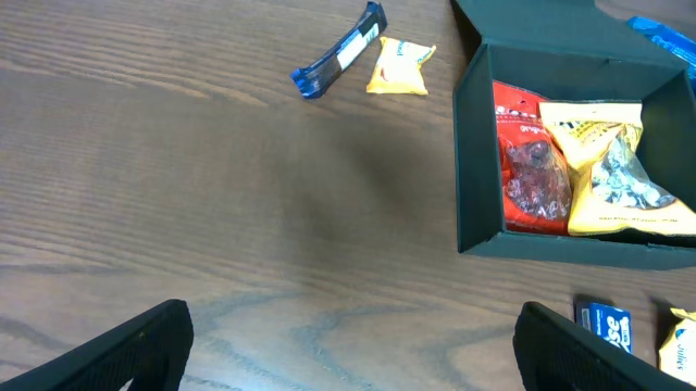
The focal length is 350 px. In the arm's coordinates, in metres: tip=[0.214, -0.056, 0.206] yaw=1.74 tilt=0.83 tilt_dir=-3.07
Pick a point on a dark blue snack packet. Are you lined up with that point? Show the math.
Dark blue snack packet: pixel (312, 77)
Where the gripper would land if lowered straight down: (321, 327)
Error right in the picture ≈ -0.019 m
Error up in the picture ≈ 0.234 m
Picture right, in the arm's axes = (cos(yaw), sin(yaw)) = (cos(1.74), sin(1.74)) = (-0.168, 0.986)
Picture up, in the arm's axes = (-sin(yaw), cos(yaw)) = (-0.986, -0.168)
Move = error right × picture right + error up × picture up = -0.019 × (-0.168, 0.986) + 0.234 × (-0.986, -0.168) = (-0.228, -0.058) m
Target = tip + move = (0.214, -0.056) + (-0.228, -0.058) = (-0.014, -0.114) m
Distance to move = √((-0.228)² + (-0.058)²) = 0.235 m
Lined up (within 0.02 m)? 0.235 ≥ 0.02, so no
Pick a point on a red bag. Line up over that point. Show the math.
Red bag: pixel (537, 196)
Where the gripper would land if lowered straight down: (321, 327)
Error right in the picture ≈ 0.185 m
Error up in the picture ≈ 0.110 m
Picture right, in the arm's axes = (cos(yaw), sin(yaw)) = (cos(1.74), sin(1.74)) = (-0.168, 0.986)
Picture up, in the arm's axes = (-sin(yaw), cos(yaw)) = (-0.986, -0.168)
Move = error right × picture right + error up × picture up = 0.185 × (-0.168, 0.986) + 0.110 × (-0.986, -0.168) = (-0.140, 0.164) m
Target = tip + move = (0.214, -0.056) + (-0.140, 0.164) = (0.074, 0.108) m
Distance to move = √((-0.140)² + 0.164²) = 0.216 m
Lined up before moving (within 0.02 m)? 0.216 ≥ 0.02, so no
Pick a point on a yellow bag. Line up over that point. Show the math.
Yellow bag: pixel (397, 79)
Where the gripper would land if lowered straight down: (321, 327)
Error right in the picture ≈ 0.067 m
Error up in the picture ≈ 0.240 m
Picture right, in the arm's axes = (cos(yaw), sin(yaw)) = (cos(1.74), sin(1.74)) = (-0.168, 0.986)
Picture up, in the arm's axes = (-sin(yaw), cos(yaw)) = (-0.986, -0.168)
Move = error right × picture right + error up × picture up = 0.067 × (-0.168, 0.986) + 0.240 × (-0.986, -0.168) = (-0.248, 0.026) m
Target = tip + move = (0.214, -0.056) + (-0.248, 0.026) = (-0.034, -0.030) m
Distance to move = √((-0.248)² + 0.026²) = 0.249 m
Lined up before moving (within 0.02 m)? 0.249 ≥ 0.02, so no
